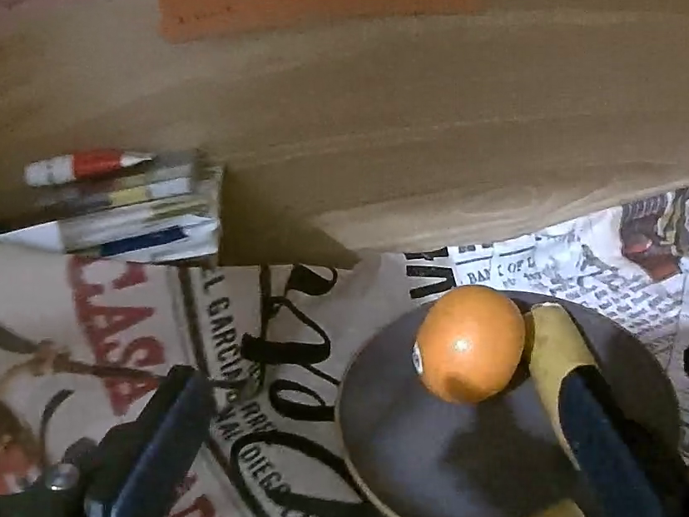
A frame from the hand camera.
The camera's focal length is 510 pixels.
(1) Would the right arm have the shorter reach to the dark round plate @ (460, 474), if arms stood at the photo's left and right edges?
A. yes B. no
Solution: A
(2) As a diptych made by cutting this image in two, which panel omits the small orange @ (469, 338), right or left?
A. left B. right
Solution: A
(3) With columns numbered from the left edge, is the column shift that would bring the dark round plate @ (460, 474) to the centre positive or negative?
A. positive B. negative
Solution: B
